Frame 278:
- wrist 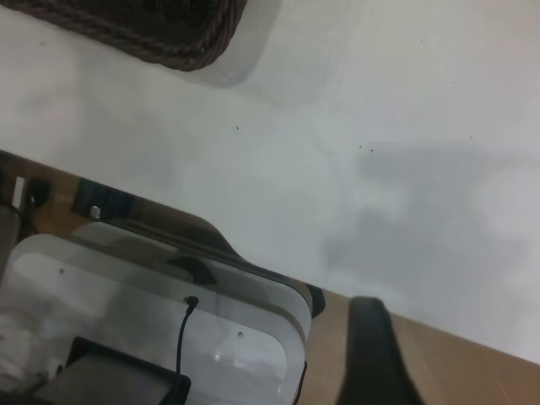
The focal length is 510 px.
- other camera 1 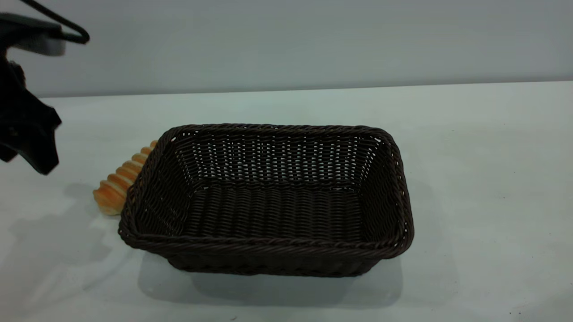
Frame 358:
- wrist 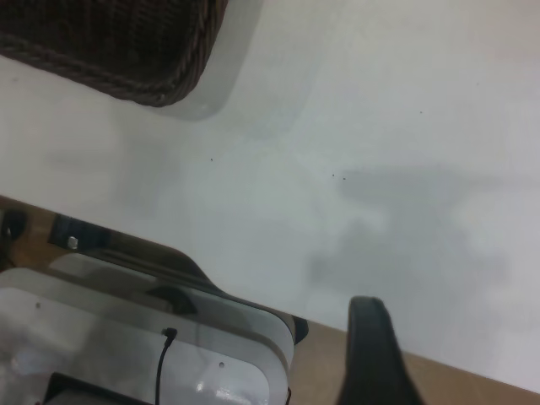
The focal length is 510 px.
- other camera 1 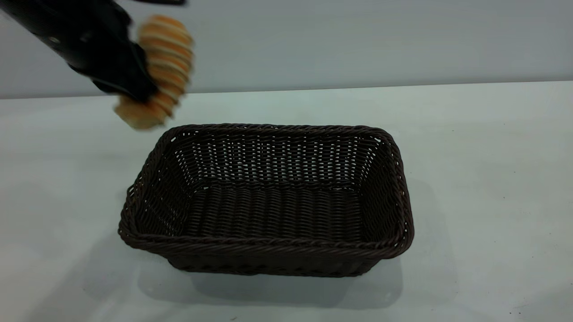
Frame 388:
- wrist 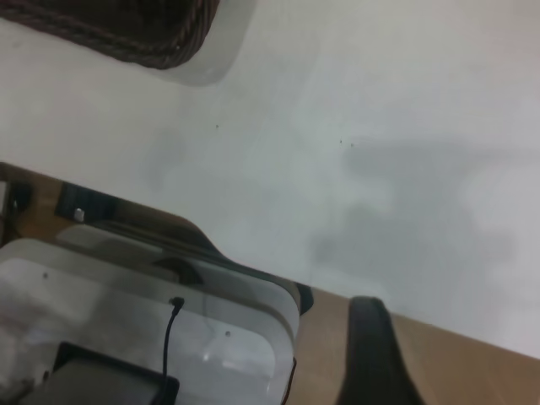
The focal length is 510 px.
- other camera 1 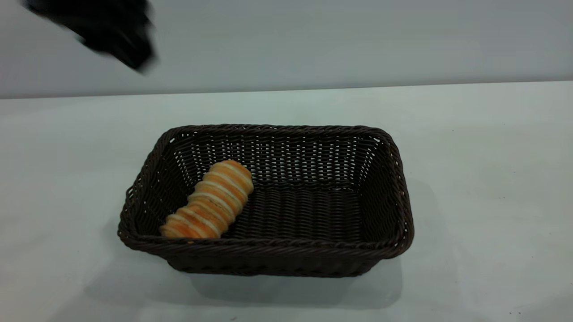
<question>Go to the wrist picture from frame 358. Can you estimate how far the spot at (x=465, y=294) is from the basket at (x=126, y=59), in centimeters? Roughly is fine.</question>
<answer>34 cm</answer>
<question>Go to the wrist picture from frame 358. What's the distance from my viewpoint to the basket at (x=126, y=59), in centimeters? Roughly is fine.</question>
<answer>42 cm</answer>
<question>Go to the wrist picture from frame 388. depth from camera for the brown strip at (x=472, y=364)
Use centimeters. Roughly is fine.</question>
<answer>130 cm</answer>
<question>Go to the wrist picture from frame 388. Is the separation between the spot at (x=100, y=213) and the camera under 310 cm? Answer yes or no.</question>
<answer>Yes</answer>
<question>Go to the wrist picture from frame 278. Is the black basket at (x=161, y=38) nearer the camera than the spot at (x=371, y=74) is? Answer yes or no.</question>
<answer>Yes</answer>
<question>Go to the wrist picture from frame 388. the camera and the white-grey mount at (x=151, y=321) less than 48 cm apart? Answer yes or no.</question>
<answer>No</answer>
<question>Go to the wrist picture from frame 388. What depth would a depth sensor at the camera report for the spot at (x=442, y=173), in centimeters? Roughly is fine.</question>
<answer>43 cm</answer>
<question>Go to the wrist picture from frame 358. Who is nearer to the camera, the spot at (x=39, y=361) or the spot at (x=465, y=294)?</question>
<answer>The spot at (x=465, y=294)</answer>
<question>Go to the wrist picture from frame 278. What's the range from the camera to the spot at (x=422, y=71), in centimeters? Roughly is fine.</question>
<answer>43 cm</answer>
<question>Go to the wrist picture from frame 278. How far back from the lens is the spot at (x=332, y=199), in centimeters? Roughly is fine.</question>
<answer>45 cm</answer>
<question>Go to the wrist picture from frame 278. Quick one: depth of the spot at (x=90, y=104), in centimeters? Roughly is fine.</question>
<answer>47 cm</answer>
